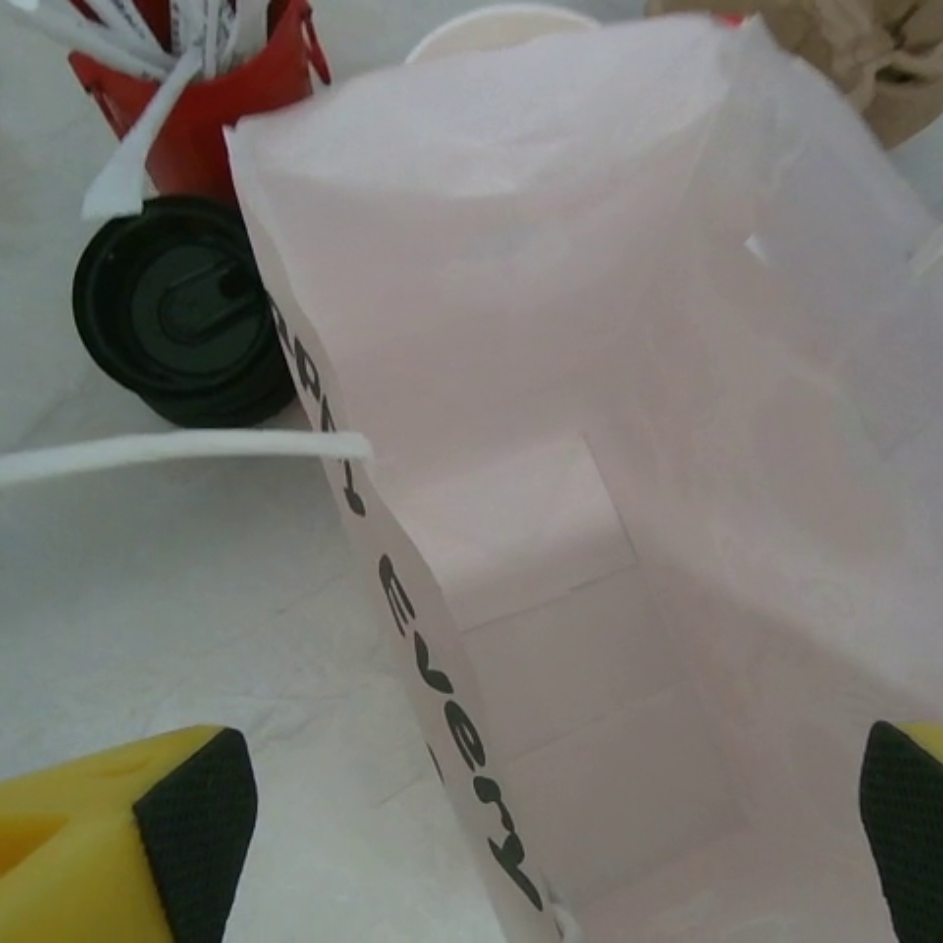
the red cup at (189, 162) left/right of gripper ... left
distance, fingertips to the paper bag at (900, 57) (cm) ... 41.3
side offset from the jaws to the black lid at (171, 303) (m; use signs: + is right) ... -0.170
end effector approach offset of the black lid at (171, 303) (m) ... 0.275
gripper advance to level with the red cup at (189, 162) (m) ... 0.311
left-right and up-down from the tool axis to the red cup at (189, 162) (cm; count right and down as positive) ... (-16.6, -4.7)
